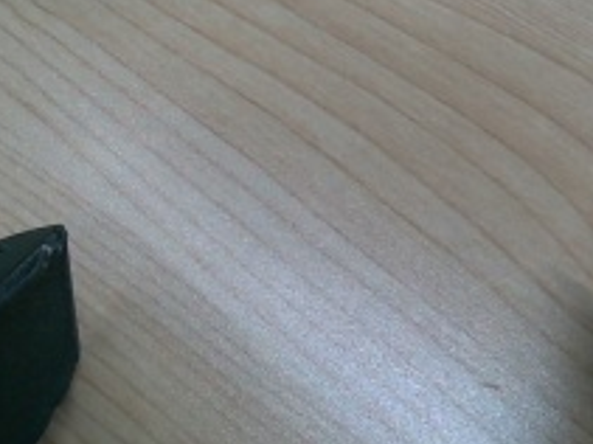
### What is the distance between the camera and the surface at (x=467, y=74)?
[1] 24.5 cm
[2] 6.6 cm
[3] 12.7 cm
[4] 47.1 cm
3

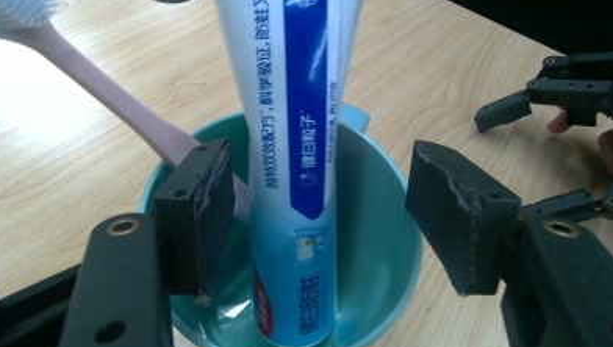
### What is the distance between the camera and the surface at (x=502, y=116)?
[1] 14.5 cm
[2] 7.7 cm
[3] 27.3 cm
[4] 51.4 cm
3

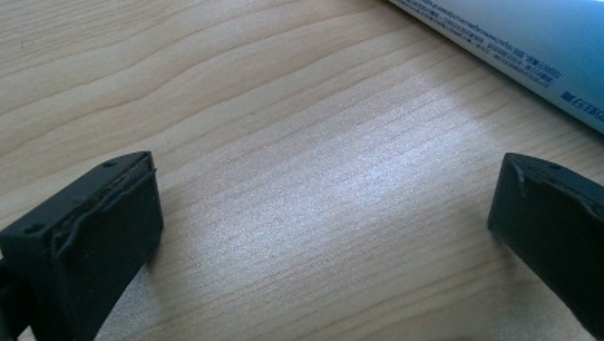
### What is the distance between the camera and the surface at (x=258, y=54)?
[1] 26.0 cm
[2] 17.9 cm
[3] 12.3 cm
3

